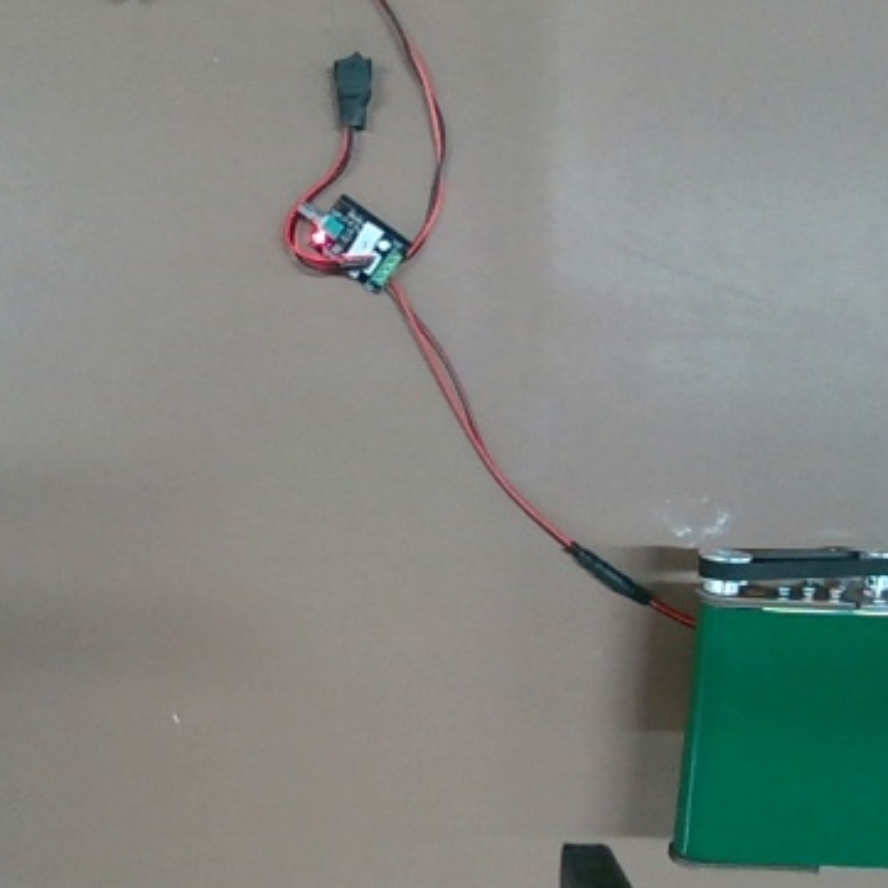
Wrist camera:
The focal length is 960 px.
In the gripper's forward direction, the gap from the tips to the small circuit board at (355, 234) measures 39.1 cm.
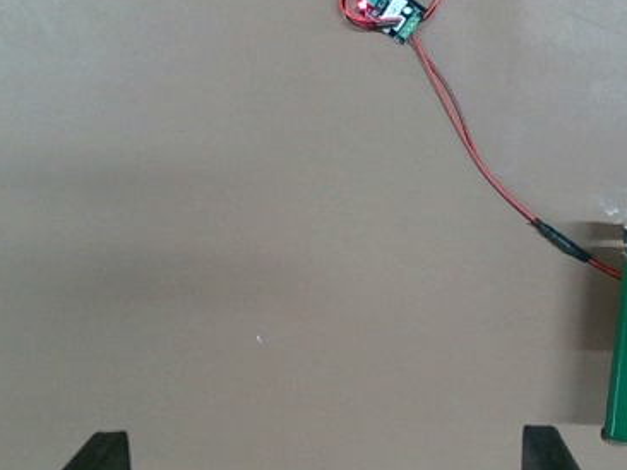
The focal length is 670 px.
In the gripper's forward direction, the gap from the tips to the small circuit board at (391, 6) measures 39.3 cm.
